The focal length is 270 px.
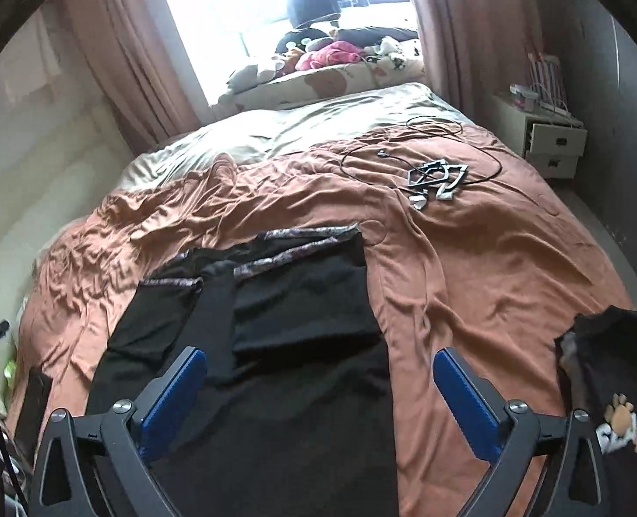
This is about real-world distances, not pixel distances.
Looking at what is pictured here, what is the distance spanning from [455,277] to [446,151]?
1.164 feet

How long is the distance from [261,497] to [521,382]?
286 mm

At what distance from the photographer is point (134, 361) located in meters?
0.380

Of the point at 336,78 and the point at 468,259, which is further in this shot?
the point at 336,78

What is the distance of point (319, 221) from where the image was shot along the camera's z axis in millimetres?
498

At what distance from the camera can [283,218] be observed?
536mm

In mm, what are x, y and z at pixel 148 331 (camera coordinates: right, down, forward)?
(-317, 132, 431)

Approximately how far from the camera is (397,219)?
17.39 inches

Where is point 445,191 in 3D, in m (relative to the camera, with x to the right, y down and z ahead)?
(0.218, -0.118, 0.432)

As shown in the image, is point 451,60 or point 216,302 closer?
point 216,302

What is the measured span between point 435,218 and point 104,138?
1.862 metres

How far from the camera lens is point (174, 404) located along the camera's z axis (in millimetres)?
78

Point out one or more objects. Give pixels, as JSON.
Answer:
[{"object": "white bedside cabinet", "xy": [542, 137]}, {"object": "thin cable", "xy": [381, 154]}]

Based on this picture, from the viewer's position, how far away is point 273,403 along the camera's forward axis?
0.275 metres

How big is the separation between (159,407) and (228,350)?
30.5 cm

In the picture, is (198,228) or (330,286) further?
(198,228)

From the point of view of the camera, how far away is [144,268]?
1.997 ft

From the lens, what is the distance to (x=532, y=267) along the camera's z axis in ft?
0.970
